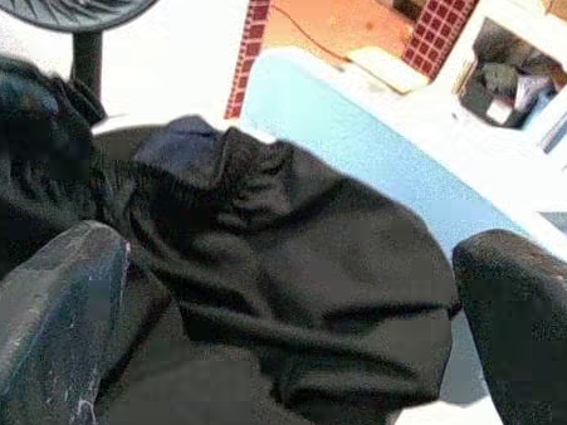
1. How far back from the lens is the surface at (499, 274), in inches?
It's 3.4in away.
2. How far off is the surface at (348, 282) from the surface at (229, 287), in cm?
It's about 8.9cm.
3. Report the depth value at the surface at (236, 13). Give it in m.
Around 1.321m.
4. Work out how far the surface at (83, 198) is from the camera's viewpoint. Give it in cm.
The surface at (83, 198) sits about 36.7cm away.
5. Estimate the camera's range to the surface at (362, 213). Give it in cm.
40.2cm.
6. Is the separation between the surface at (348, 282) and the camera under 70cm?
yes
